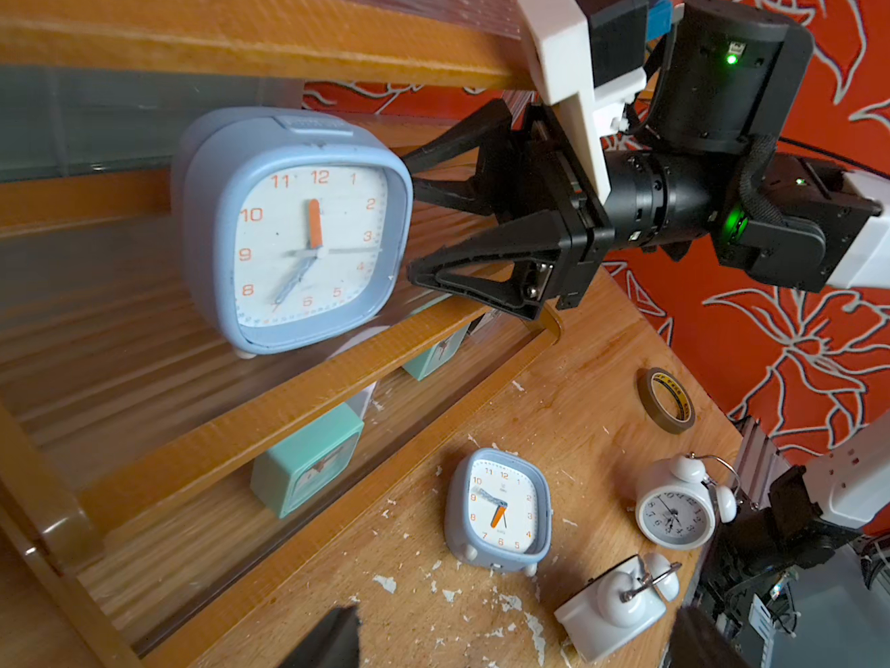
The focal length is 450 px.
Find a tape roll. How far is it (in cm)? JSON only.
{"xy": [667, 398], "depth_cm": 70.0}
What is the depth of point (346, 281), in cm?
22.6
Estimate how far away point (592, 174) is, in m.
0.234
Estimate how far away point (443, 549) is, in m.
0.381
